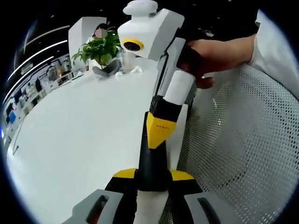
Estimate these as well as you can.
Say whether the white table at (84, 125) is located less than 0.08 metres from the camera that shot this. no
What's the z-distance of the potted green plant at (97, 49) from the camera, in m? 0.390
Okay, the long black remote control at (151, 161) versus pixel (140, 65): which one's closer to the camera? long black remote control at (151, 161)
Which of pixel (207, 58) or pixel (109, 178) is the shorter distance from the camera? pixel (207, 58)
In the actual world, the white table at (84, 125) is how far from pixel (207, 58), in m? 0.268
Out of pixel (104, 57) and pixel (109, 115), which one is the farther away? pixel (104, 57)
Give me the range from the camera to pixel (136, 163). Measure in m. 0.136
